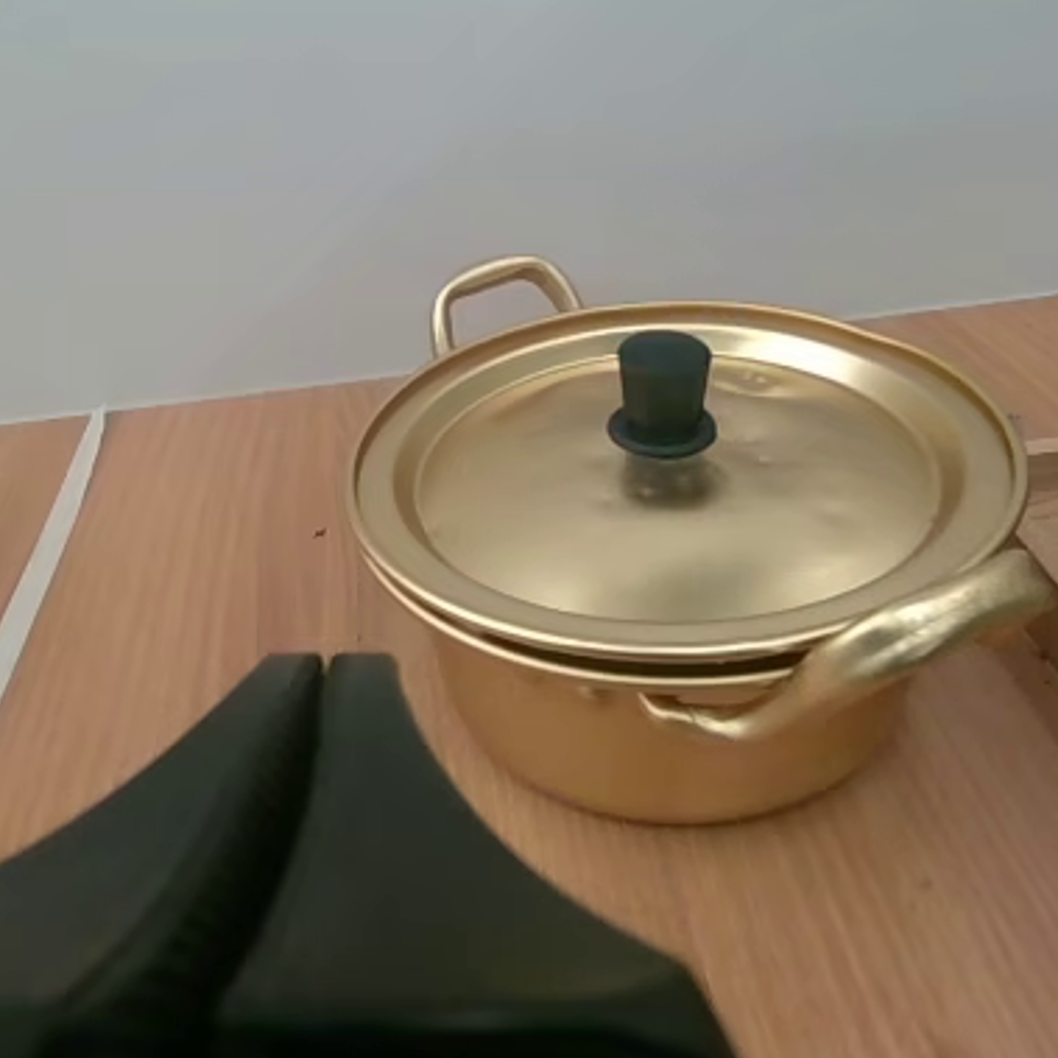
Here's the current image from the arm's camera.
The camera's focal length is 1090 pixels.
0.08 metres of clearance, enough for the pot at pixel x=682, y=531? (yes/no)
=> No.
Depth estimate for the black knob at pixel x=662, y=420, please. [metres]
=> The black knob at pixel x=662, y=420 sits about 0.273 metres away.
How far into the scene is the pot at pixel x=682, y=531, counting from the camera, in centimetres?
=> Approximately 25.4 centimetres.
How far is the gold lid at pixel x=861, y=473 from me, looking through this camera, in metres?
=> I'd estimate 0.269 metres.
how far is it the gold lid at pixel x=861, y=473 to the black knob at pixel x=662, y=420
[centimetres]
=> They're about 5.0 centimetres apart.
